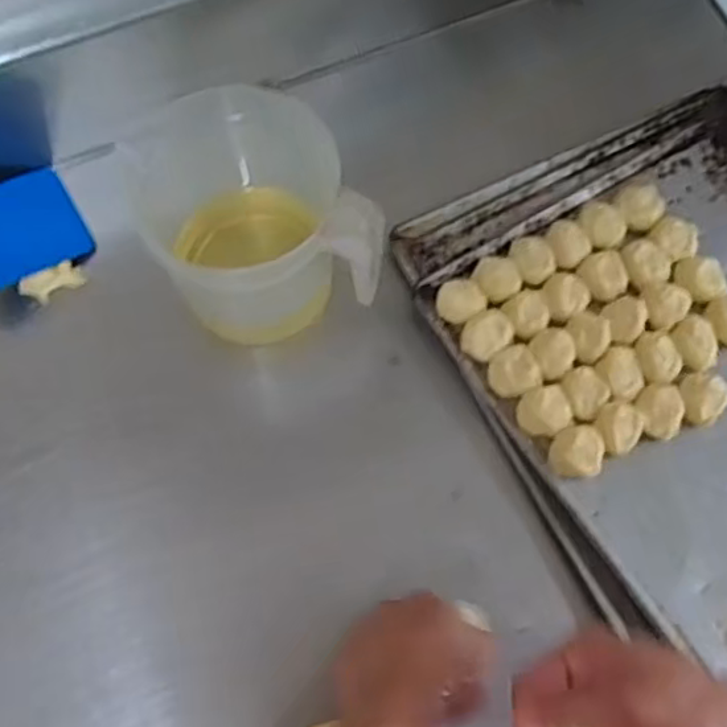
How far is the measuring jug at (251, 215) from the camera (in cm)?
56.9
